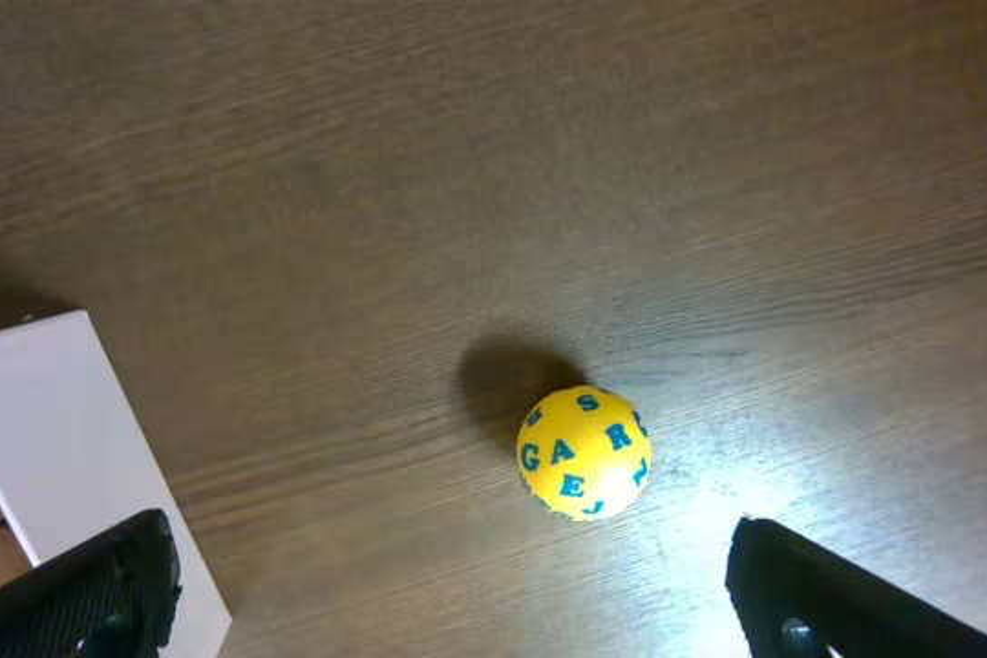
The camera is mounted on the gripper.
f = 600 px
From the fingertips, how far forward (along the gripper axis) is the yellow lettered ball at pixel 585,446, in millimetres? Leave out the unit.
148
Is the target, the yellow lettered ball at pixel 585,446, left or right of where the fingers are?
right
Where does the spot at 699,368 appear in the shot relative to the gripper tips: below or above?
above
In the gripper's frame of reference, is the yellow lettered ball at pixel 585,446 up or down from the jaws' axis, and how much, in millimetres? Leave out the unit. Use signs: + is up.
-88
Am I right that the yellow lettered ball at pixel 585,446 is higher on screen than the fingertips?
yes
